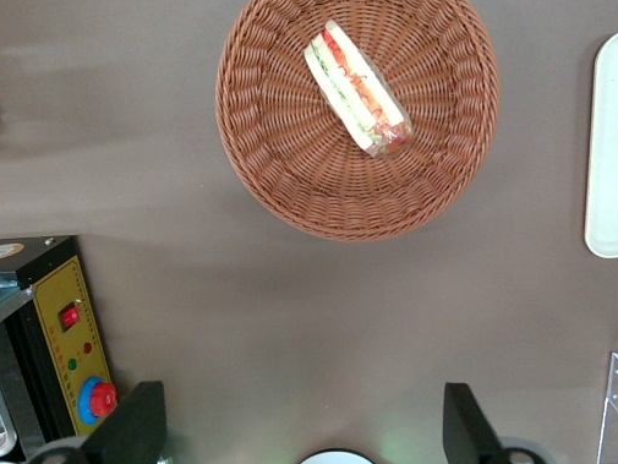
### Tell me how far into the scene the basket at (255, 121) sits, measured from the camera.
542 millimeters.

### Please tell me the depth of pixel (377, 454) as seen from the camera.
707 millimeters.

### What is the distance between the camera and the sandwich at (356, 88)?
445 millimeters.

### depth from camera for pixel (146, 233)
618 millimeters.

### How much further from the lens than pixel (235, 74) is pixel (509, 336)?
126 millimeters.

